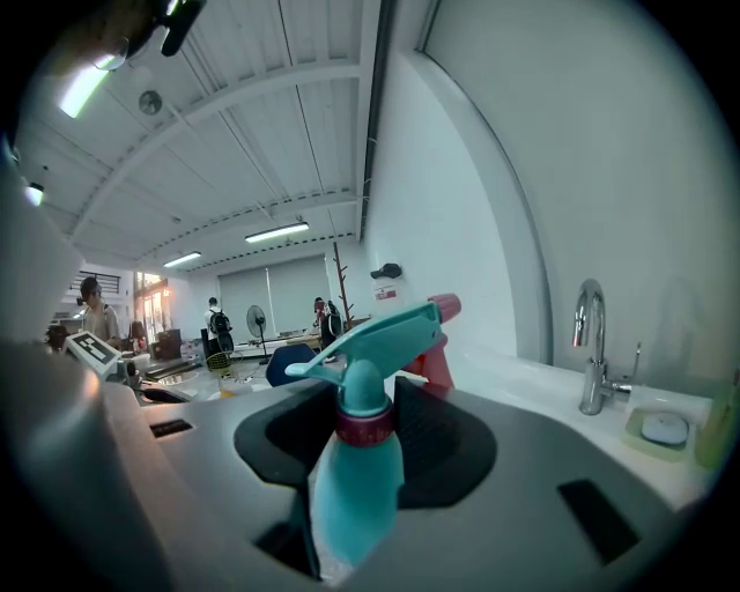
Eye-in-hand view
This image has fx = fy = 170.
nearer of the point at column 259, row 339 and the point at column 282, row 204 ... the point at column 282, row 204
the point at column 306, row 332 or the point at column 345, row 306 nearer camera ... the point at column 345, row 306
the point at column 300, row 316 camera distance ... 4.56 m
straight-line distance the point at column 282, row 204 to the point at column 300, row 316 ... 2.95 m
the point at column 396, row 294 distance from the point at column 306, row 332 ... 3.80 m
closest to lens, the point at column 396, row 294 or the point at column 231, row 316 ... the point at column 396, row 294
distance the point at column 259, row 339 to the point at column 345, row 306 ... 4.14 m
